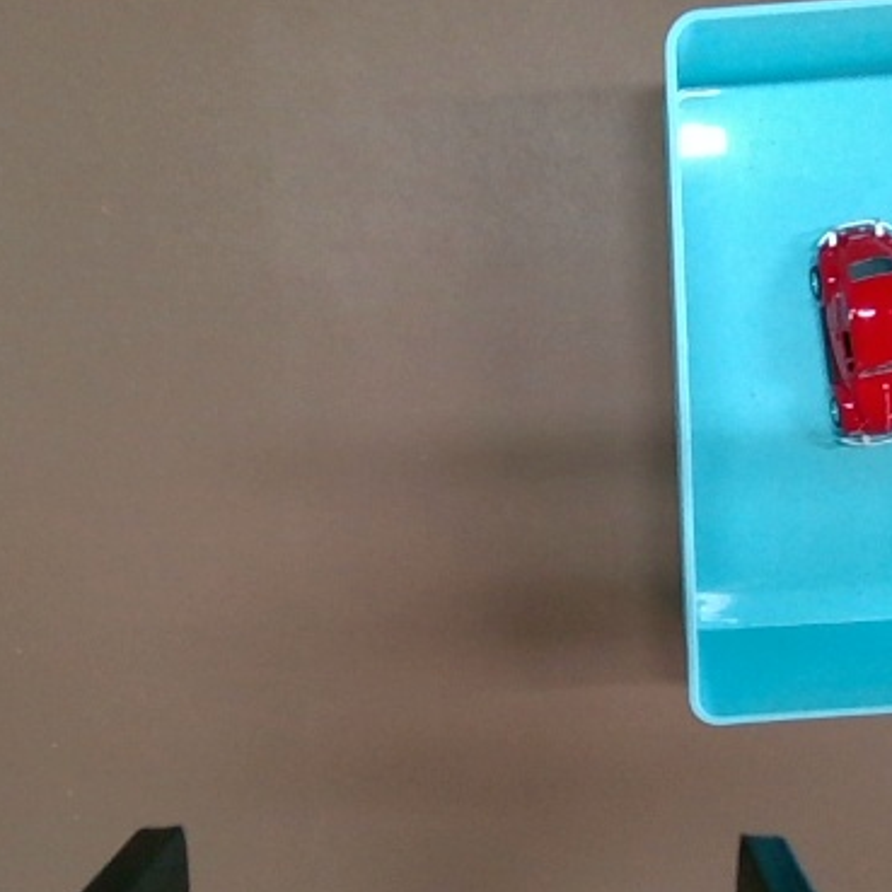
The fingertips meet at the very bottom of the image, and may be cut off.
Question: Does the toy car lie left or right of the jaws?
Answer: Relative to the end effector, the toy car falls on the right.

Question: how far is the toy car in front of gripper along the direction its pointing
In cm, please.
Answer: Depth-wise, along the approach, the toy car lies in front of the fingers by 32.2 cm.

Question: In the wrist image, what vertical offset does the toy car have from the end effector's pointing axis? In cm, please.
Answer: The up/down offset of the toy car from the tool axis, in the tool frame, is 13.8 cm up.

